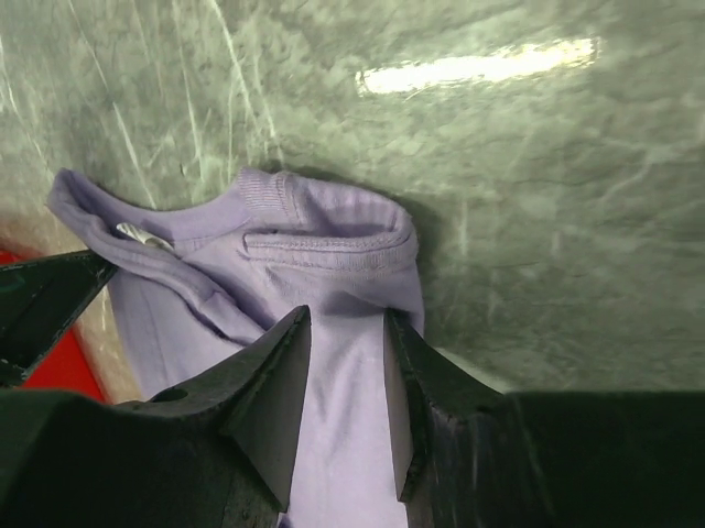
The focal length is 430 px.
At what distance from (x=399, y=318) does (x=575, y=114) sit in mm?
71

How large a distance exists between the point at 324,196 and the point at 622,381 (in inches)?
3.93

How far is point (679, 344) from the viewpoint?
10.0 centimetres

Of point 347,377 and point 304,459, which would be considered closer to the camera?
point 347,377

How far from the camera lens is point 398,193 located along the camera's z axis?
0.428 feet

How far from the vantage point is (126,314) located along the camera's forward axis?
27.4 centimetres

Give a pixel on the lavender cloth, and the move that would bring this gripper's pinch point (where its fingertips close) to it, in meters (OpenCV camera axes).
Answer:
(332, 248), offset (-0.004, -0.023, -0.009)

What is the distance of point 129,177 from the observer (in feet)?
0.75

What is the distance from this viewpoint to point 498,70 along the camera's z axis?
100 mm

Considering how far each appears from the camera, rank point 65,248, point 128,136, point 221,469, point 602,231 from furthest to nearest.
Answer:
point 65,248 > point 128,136 > point 602,231 > point 221,469

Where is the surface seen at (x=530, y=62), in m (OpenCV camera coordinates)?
(0.038, -0.044, 0.095)

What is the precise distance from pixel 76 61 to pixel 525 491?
0.879ft

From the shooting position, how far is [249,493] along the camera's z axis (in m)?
0.08

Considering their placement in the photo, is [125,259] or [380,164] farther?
[125,259]

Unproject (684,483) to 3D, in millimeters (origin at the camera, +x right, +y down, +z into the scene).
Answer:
(22, 15, 29)

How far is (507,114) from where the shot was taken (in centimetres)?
10.3

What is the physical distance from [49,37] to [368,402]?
245mm

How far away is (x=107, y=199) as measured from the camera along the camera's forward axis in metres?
0.24
